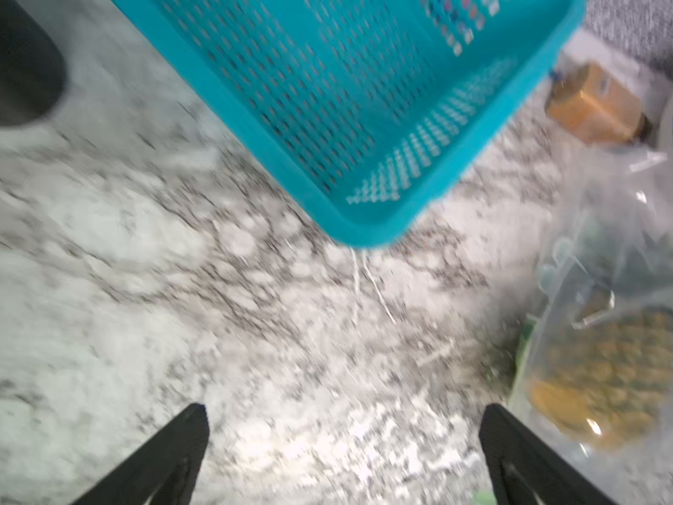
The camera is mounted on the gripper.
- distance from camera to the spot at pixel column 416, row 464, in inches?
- The spot at pixel column 416, row 464 sits about 10.8 inches away.
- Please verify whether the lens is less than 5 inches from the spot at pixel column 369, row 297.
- Nope.
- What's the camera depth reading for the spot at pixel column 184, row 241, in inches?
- That's 9.0 inches.
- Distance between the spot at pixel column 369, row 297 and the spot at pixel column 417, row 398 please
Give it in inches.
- Somewhere around 4.2 inches.
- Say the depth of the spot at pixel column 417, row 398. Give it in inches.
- 10.9 inches from the camera.
